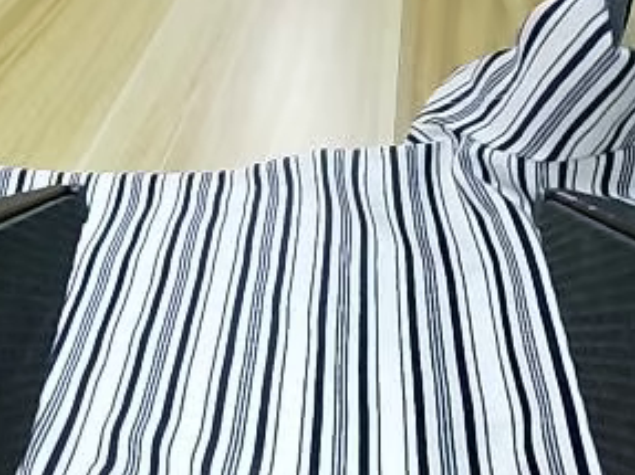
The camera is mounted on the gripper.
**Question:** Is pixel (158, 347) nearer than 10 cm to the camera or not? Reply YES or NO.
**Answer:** NO

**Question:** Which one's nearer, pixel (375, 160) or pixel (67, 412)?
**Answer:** pixel (67, 412)

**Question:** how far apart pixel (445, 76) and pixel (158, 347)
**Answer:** about 21.5 cm

